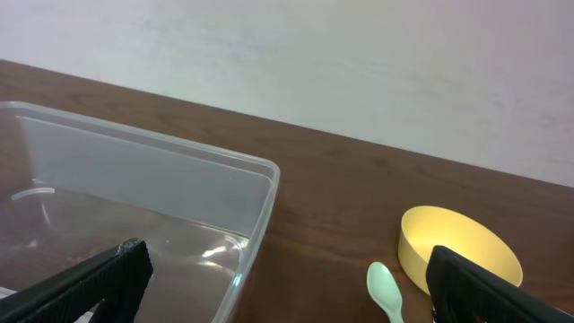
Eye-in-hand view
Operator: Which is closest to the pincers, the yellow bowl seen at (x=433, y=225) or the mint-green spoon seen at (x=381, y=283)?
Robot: The mint-green spoon.
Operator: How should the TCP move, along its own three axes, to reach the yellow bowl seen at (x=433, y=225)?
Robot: Right by 18.4 cm, then down by 15.2 cm, then forward by 22.4 cm.
